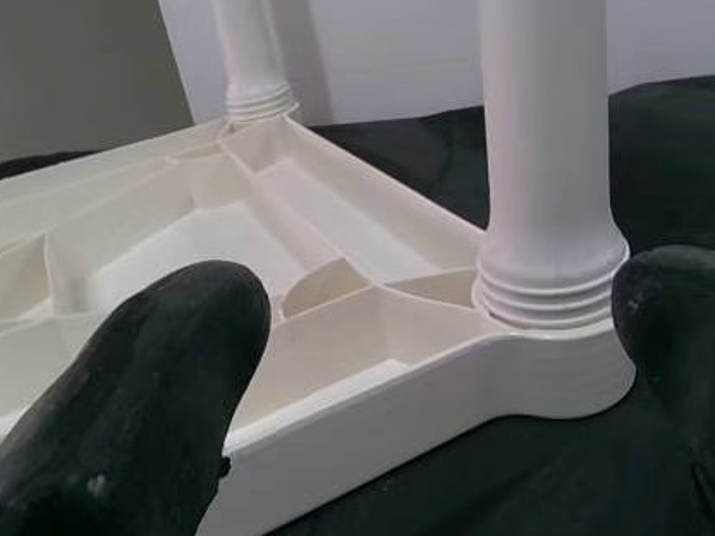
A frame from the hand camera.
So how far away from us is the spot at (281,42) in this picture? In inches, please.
Approximately 19.8 inches.
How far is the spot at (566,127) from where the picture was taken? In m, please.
Approximately 0.183 metres.
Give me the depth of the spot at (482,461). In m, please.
Approximately 0.193 metres.
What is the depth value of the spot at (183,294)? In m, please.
Approximately 0.085 metres.
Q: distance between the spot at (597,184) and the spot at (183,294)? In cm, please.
Approximately 14.3 centimetres.
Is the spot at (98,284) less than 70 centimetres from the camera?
Yes.
